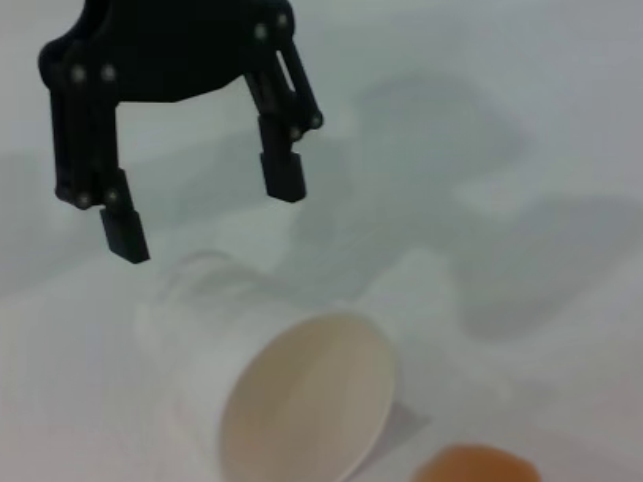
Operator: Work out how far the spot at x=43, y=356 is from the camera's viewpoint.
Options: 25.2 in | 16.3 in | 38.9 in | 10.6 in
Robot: 16.3 in
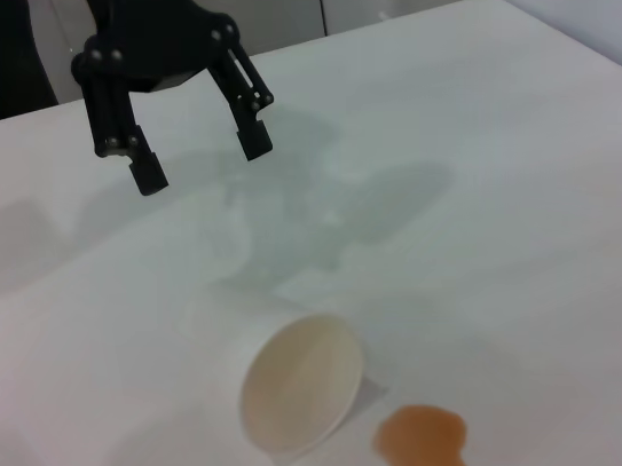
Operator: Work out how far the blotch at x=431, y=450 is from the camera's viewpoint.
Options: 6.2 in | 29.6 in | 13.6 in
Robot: 13.6 in
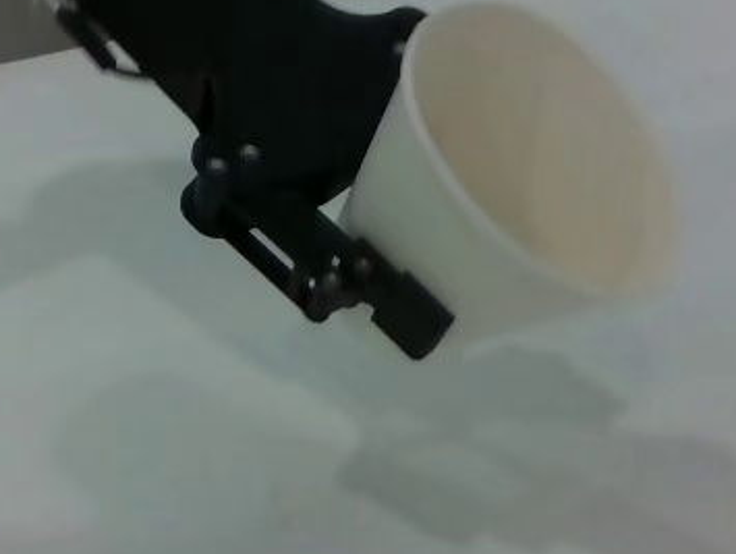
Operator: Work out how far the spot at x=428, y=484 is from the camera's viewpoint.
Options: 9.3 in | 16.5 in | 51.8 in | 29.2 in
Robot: 16.5 in
